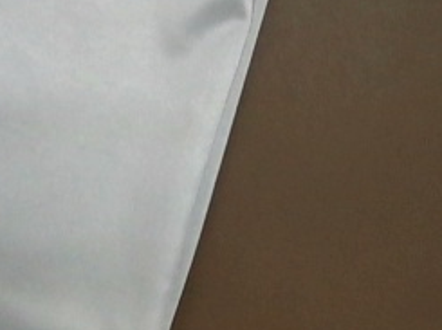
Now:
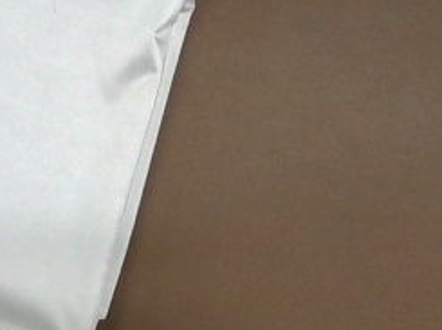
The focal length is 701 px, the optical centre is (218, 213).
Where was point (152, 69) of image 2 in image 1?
[239, 13]
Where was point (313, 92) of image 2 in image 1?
out of view
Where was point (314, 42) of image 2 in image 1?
out of view
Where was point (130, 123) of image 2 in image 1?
[203, 87]
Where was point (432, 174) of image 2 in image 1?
out of view
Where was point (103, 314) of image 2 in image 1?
out of view
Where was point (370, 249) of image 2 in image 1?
out of view
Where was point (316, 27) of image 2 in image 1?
out of view
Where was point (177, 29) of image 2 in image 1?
out of view
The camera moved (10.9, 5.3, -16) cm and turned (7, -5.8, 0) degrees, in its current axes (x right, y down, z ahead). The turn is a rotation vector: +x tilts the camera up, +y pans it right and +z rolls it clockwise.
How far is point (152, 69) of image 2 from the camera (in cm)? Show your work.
Same point in image 1: (239, 13)
Lens distortion: small
With the camera's turn undone = (239, 13) rotated by (-7, 5.8, 0) degrees = (309, 102)
Shift in x = 309 - 152 = 157 px
Pixels from centre = 309 - 218 = 91 px
Depth = (focal length * move right - pixels from centre * move ahead) / shift = (701 * 10.9 - 91 * (-16)) / 157 = (7640.9 - (-1456)) / 157 = 9096.9 / 157 = 57.9 cm
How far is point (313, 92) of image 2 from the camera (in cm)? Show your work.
Same point in image 1: out of view, so can't triangulate
Estimated depth: about 60.0 cm
